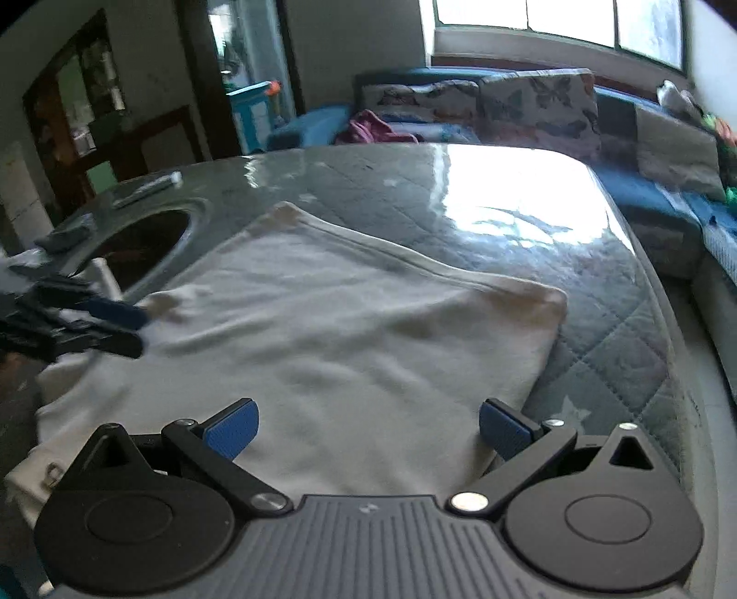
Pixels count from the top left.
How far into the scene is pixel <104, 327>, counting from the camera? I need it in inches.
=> Looks like 7.0in.
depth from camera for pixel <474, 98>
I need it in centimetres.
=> Somewhere near 137.1cm.
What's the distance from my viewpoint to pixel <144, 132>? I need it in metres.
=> Depth: 1.699m.
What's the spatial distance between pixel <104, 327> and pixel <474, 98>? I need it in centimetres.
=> About 176.3cm, straight-line.
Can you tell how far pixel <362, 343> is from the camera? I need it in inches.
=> Its depth is about 7.8in.
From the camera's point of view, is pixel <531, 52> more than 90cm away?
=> Yep
